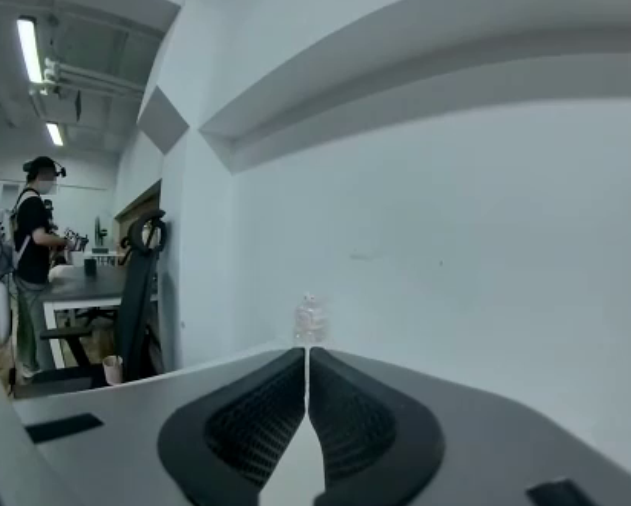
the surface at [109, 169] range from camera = 403.4 cm
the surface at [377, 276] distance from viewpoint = 46.9 cm
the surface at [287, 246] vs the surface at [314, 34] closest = the surface at [314, 34]
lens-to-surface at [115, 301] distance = 103.5 cm
